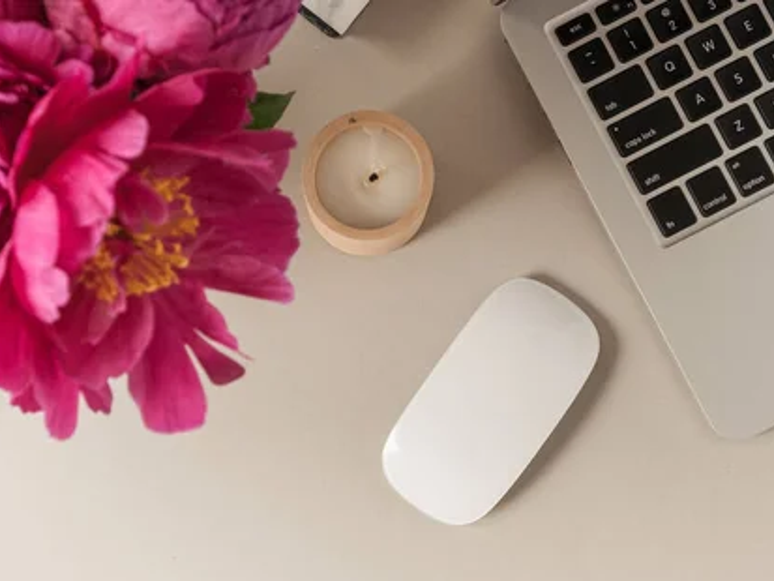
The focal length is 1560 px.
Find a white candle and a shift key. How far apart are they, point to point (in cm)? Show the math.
White candle: at (368, 182), depth ≈ 69.1 cm
Shift key: at (675, 160), depth ≈ 67.5 cm
Offset in the image plane ≈ 13.3 cm
Depth offset = 69.1 − 67.5 = 1.6 cm
Total distance = √(offset in the image plane² + depth offset²) = √(13.3² + 1.6²) = 13.4 cm
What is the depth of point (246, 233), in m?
0.509
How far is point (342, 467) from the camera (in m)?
0.715
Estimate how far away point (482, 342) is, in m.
0.696
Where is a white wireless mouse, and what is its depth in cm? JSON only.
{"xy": [491, 402], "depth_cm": 69.6}
